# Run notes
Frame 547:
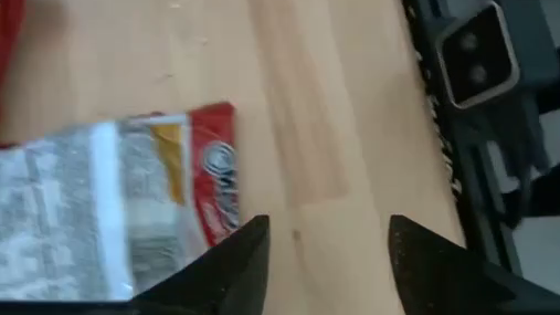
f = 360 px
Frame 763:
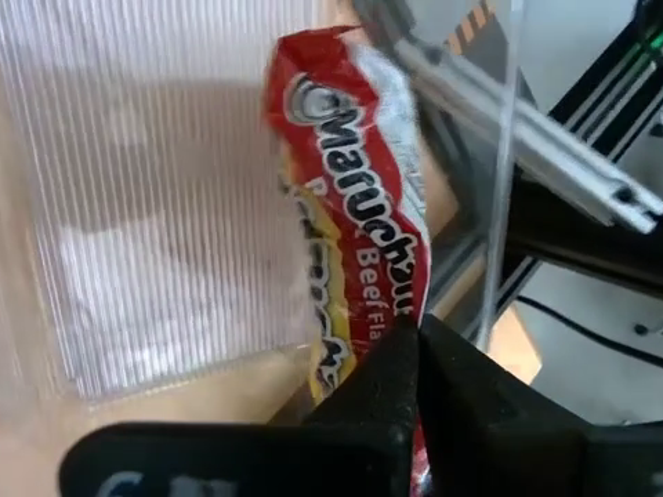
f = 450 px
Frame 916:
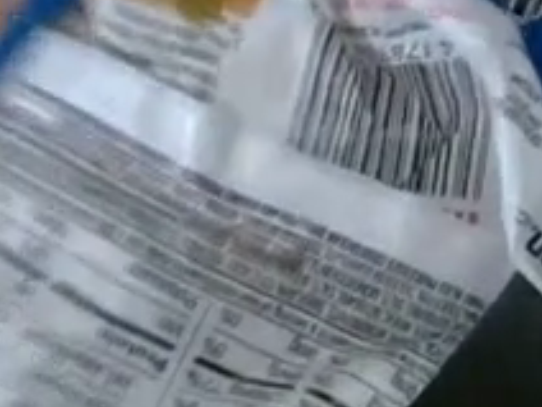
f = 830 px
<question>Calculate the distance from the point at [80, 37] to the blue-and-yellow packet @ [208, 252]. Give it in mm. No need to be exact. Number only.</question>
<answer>46</answer>
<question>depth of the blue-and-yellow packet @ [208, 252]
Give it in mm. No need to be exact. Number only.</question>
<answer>147</answer>
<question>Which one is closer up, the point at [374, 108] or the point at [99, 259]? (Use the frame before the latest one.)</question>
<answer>point at [374, 108]</answer>
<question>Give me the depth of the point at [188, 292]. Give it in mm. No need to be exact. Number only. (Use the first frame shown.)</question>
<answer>61</answer>
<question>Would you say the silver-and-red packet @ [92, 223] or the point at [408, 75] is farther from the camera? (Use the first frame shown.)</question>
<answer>point at [408, 75]</answer>
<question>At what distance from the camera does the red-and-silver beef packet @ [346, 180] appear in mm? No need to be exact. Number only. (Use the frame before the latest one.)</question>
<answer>107</answer>
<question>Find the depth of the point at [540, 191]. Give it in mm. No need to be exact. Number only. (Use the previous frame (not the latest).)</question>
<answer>233</answer>
